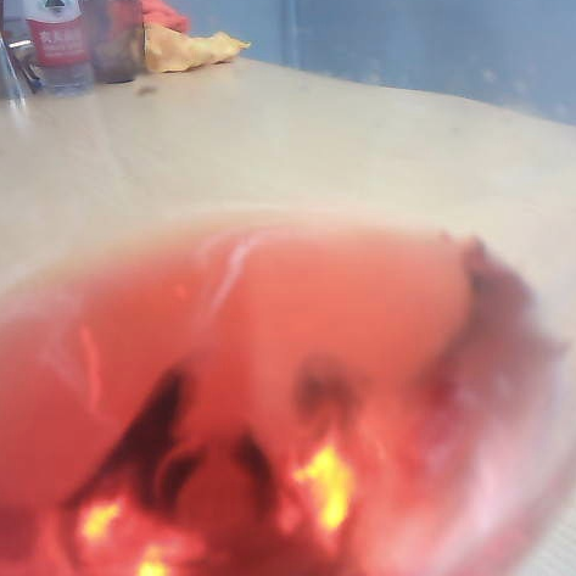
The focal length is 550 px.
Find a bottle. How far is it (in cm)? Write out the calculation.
Pixel: (52, 12)
Endpoints: (34, 46), (84, 36)
Apparent span = √((84 - 34)² + (46 - 36)²) = 51 px
Actual span ≈ 6.2 cm
Distance from the camera = focal length × actual span / apparent span = 550 × 6.2 / 51 = 66.9 cm
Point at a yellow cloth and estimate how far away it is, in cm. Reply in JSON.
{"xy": [171, 51], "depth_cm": 84.2}
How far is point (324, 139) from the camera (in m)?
0.591
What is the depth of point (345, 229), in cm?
39.1
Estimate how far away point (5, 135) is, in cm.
58.6
